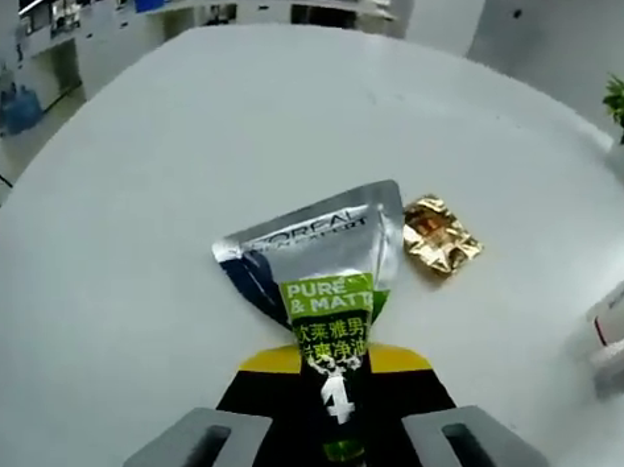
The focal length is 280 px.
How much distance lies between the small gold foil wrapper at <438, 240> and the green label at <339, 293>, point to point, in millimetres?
108 millimetres
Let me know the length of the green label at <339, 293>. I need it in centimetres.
3.5 centimetres
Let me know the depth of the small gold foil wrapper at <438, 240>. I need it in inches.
7.2 inches
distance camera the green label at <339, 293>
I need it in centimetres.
10.6 centimetres
